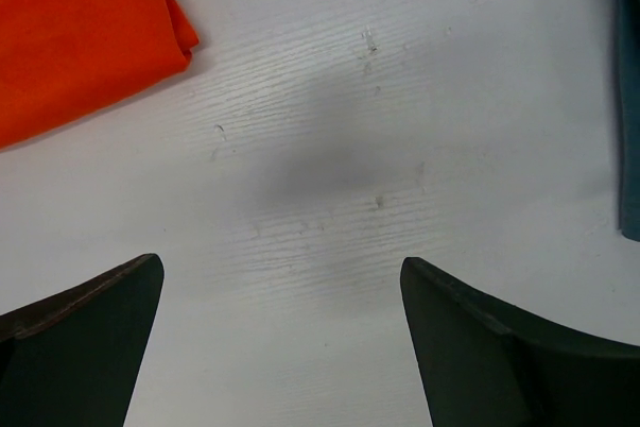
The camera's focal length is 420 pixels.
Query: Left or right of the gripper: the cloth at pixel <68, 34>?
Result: left
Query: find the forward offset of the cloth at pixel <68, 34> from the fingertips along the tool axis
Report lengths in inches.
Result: 5 inches
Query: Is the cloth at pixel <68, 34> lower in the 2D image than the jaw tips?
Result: no
